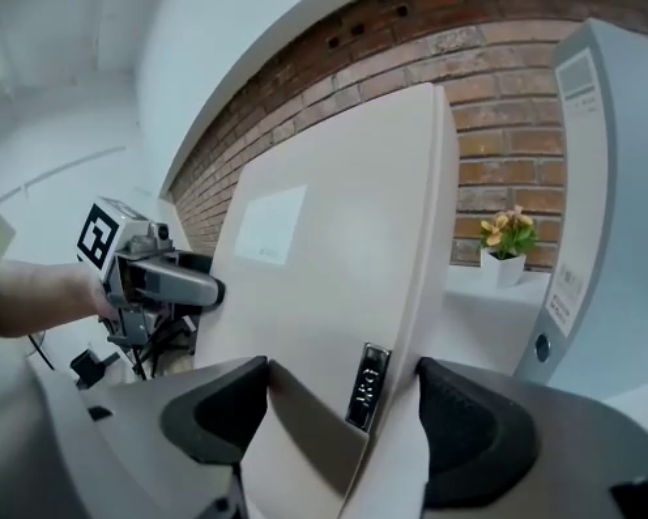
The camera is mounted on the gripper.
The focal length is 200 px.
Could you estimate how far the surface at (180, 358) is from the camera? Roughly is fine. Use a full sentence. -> The photo places the surface at (180, 358) at a depth of 1473 mm.
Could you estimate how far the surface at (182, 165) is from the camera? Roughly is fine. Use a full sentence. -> The photo places the surface at (182, 165) at a depth of 1250 mm.
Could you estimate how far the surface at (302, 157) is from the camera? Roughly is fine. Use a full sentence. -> The photo places the surface at (302, 157) at a depth of 118 mm.
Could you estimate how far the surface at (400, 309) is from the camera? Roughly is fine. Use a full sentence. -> The photo places the surface at (400, 309) at a depth of 62 mm.
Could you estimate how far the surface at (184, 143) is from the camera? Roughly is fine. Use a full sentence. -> The photo places the surface at (184, 143) at a depth of 877 mm.
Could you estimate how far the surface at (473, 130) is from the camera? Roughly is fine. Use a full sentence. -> The photo places the surface at (473, 130) at a depth of 297 mm.
